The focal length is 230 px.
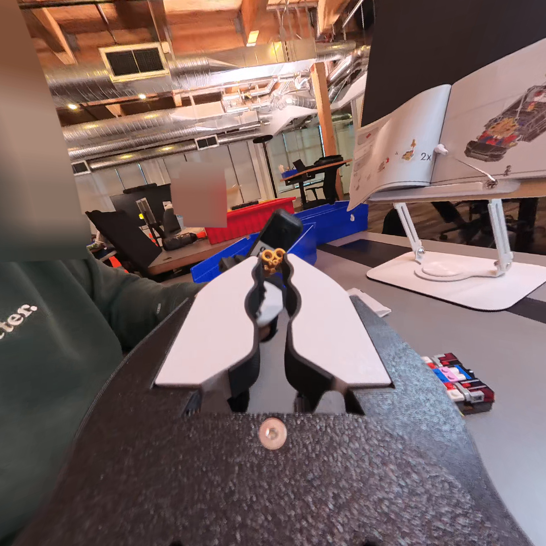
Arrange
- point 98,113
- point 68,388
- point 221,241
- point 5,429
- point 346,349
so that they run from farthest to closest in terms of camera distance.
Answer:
point 98,113, point 221,241, point 68,388, point 5,429, point 346,349

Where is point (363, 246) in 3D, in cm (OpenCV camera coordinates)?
(26.2, -7.7, 66.6)

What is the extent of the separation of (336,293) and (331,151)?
5012 millimetres

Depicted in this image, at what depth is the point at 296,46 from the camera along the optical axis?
3.359 m

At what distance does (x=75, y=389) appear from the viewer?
0.272 m

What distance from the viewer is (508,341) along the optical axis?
24.7 cm

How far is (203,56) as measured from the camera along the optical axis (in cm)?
299.8

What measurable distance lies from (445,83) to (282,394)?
446 mm

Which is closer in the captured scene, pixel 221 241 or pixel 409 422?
pixel 409 422

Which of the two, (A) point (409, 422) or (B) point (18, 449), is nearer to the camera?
(A) point (409, 422)

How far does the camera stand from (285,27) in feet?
11.848

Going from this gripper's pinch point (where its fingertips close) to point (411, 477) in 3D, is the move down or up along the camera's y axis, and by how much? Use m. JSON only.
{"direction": "down", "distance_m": 0.047}

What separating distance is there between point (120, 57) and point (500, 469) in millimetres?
4101

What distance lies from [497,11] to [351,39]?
517.0 centimetres

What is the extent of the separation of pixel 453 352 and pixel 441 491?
0.272 m

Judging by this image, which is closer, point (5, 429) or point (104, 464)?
point (104, 464)

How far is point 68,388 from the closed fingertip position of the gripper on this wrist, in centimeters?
29.9

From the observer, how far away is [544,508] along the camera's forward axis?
0.442 ft

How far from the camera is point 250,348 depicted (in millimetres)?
73

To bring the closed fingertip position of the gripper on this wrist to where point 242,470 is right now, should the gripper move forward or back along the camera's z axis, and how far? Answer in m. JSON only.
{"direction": "back", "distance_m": 0.100}

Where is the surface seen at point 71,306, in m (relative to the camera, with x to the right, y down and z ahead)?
(-0.279, 0.046, 0.317)

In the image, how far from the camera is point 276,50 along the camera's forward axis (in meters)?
3.299

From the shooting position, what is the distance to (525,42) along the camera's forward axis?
23.3 centimetres

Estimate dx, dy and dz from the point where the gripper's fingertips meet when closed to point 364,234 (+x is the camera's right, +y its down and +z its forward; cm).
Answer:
(31.2, -12.4, 63.6)

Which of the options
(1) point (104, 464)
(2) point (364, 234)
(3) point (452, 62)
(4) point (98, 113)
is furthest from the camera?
(4) point (98, 113)

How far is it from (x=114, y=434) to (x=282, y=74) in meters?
4.991

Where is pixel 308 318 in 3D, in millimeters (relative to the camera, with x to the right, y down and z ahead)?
(13, 17, 85)
